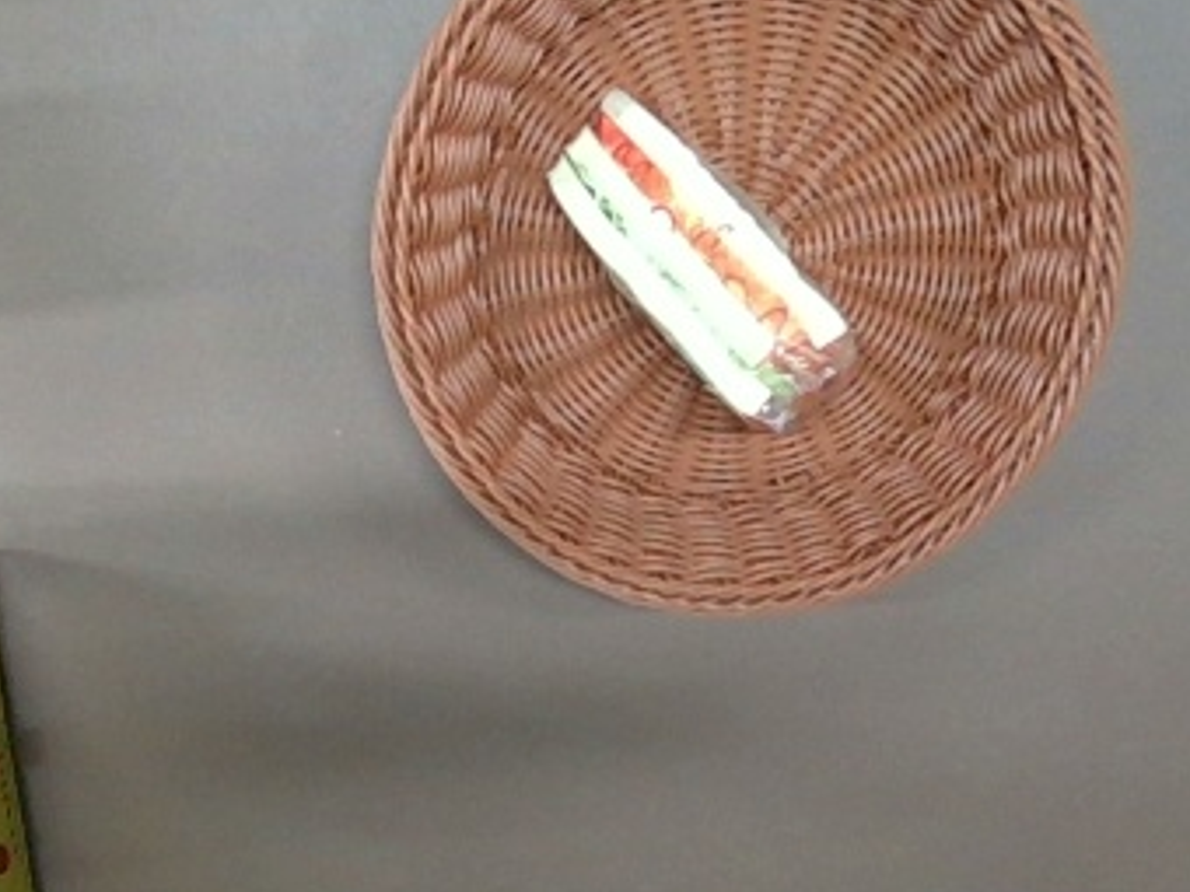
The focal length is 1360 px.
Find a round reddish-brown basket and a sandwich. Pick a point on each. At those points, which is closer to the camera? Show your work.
Round reddish-brown basket: at (568, 491), depth ≈ 59.0 cm
Sandwich: at (705, 257), depth ≈ 49.3 cm
Depths: 49.3 < 59.0
Closer to the camera: sandwich
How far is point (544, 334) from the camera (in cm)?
58.5
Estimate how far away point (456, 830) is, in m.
0.680
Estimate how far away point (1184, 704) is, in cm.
64.9
